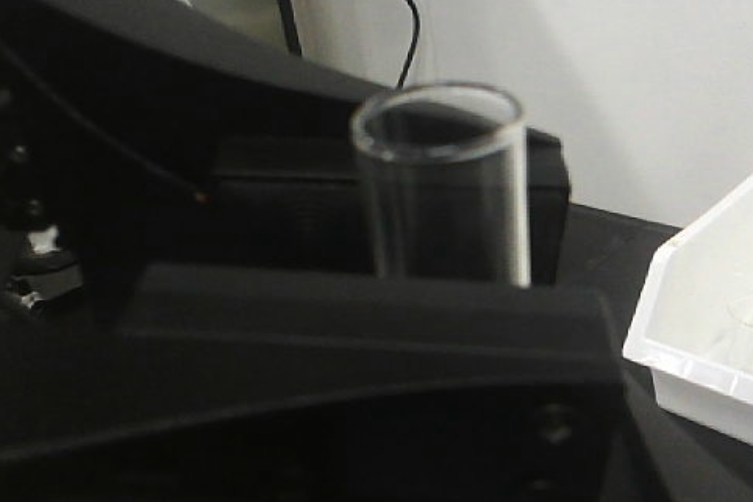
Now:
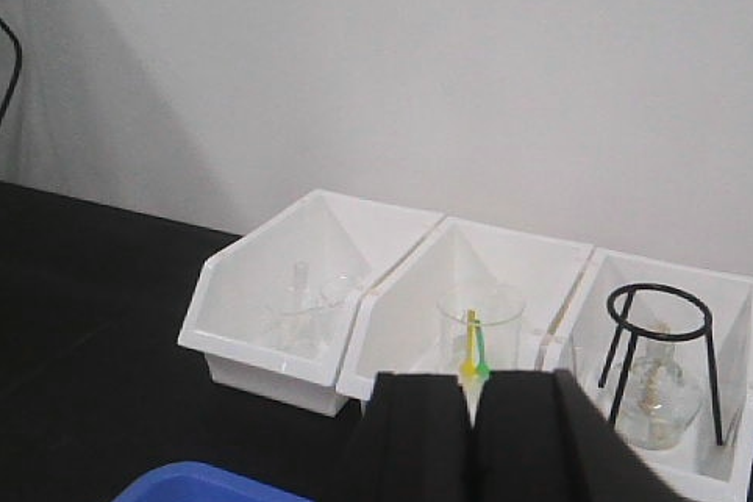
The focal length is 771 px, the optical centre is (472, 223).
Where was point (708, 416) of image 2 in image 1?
out of view
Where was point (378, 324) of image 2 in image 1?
out of view
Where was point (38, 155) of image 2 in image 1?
hidden
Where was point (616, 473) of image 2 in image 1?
on the gripper
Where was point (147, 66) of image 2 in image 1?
[551, 21]
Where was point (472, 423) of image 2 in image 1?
on the gripper
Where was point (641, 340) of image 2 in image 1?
out of view
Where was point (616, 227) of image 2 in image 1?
out of view
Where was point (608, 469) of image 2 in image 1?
on the gripper
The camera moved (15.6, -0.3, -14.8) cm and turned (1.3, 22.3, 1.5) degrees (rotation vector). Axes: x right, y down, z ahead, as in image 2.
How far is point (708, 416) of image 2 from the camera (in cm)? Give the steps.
In image 1: out of view, so can't triangulate
Depth by eye ≈ 66.2 cm
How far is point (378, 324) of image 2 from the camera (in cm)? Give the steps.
In image 1: out of view, so can't triangulate
Depth by eye ≈ 66.1 cm
